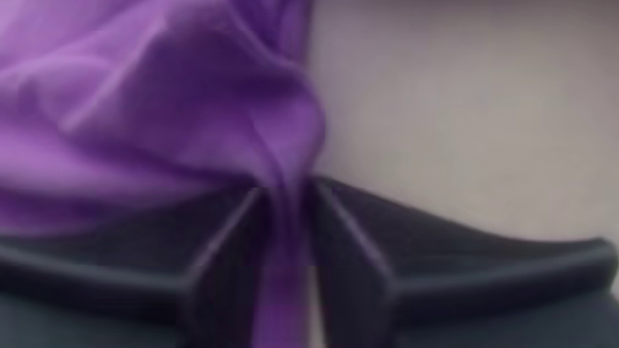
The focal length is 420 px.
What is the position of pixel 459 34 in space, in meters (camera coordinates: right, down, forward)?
(0.046, -0.041, 0.118)

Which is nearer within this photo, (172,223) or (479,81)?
(172,223)

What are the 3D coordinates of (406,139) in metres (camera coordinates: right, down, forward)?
(0.030, -0.010, 0.127)

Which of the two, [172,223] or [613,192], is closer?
[172,223]

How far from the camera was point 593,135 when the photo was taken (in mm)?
109

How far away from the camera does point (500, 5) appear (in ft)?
0.369

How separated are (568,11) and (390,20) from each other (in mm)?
59

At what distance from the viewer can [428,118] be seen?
0.125 meters

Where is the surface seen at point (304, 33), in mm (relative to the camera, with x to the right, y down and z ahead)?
(-1, -45, 130)

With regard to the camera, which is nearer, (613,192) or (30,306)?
(30,306)

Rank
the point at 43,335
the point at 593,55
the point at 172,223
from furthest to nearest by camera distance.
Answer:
the point at 593,55 > the point at 172,223 > the point at 43,335

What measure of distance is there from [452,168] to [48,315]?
0.368 feet

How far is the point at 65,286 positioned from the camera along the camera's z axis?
4.1cm

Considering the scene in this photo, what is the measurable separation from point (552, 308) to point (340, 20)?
109 millimetres

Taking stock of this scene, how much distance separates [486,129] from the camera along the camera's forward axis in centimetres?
11.9

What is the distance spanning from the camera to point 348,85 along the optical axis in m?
0.131

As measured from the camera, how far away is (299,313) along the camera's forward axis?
0.132m

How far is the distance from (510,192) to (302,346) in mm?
82

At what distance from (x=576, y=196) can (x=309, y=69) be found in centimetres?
9.6

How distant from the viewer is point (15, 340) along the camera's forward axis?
0.037 metres

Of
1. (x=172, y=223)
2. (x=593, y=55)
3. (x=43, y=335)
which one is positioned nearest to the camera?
(x=43, y=335)

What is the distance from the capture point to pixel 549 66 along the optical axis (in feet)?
0.362

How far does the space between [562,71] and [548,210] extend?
0.043m
